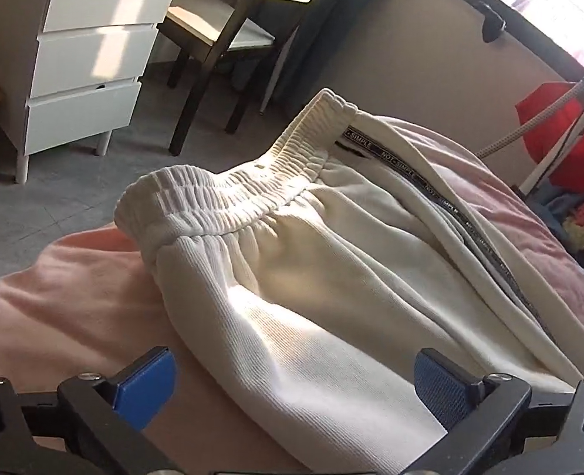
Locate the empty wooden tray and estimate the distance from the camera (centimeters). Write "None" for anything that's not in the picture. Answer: None
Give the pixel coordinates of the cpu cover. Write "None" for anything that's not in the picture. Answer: None
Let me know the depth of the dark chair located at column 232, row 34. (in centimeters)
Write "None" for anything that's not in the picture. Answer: 111.3
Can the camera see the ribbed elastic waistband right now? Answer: yes
